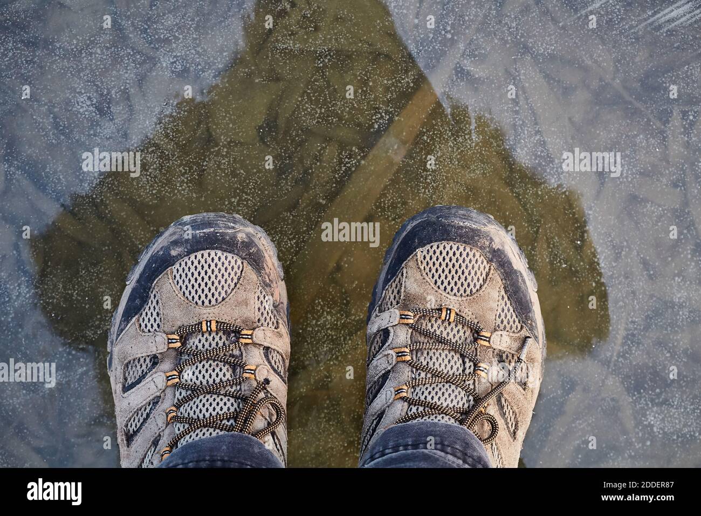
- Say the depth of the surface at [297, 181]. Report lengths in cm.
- 64.9 cm
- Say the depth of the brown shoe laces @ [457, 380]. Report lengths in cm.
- 57.7 cm
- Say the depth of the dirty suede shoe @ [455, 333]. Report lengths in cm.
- 59.5 cm
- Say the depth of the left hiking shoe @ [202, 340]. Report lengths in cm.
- 59.5 cm
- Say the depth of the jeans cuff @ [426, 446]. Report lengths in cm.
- 53.1 cm
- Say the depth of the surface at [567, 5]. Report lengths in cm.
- 65.9 cm
